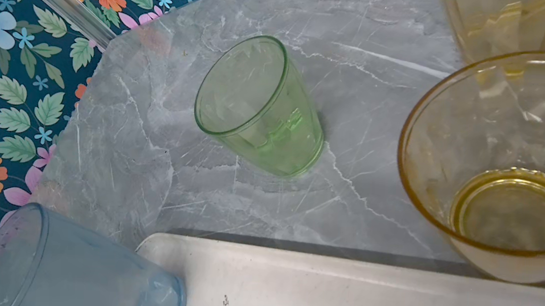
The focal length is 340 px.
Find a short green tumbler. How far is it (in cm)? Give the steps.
Location: (263, 113)
Opposite edges: (237, 153), (295, 66)
Span in pixels = √((295 − 237)² + (153 − 66)²) = 105 px
Actual span ≈ 7.1 cm
Distance = focal length × actual span / span in pixels = 340 × 7.1 / 105 = 23.0 cm
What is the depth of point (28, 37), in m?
0.692
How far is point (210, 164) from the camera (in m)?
0.369
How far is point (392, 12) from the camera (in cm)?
31.8
